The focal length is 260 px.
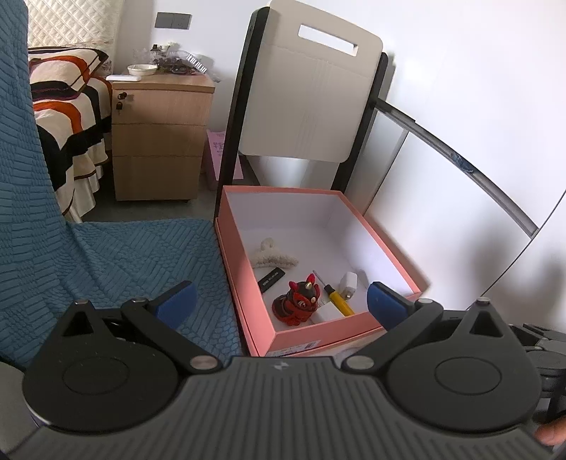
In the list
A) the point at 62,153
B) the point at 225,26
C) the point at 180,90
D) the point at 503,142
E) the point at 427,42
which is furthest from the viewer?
the point at 225,26

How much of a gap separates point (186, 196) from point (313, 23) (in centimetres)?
99.7

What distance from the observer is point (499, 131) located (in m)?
0.336

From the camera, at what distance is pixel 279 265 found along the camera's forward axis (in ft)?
1.807

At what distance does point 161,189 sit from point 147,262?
75.6 cm

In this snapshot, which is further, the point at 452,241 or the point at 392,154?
the point at 392,154

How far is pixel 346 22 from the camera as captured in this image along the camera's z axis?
0.430 m

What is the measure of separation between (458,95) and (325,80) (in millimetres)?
286

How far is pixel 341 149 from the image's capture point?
24.76 inches

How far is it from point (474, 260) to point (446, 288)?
0.298ft

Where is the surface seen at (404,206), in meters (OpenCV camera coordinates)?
(0.274, -0.030, 0.553)

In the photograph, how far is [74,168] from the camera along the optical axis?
0.616 m

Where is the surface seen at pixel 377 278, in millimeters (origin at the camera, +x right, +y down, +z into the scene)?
(206, 129, 545)

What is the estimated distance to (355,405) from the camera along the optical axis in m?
0.045

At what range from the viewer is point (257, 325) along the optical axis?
1.154 ft

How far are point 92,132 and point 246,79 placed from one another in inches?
26.95

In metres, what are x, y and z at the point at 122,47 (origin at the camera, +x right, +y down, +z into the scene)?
(-0.793, -0.847, 0.903)

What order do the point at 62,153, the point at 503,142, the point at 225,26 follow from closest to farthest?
the point at 503,142, the point at 62,153, the point at 225,26

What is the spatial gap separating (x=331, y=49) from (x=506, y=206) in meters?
0.463

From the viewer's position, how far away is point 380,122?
585 mm

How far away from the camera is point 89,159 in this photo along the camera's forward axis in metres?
0.664

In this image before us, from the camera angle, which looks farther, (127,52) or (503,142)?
(127,52)

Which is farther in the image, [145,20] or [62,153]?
[145,20]
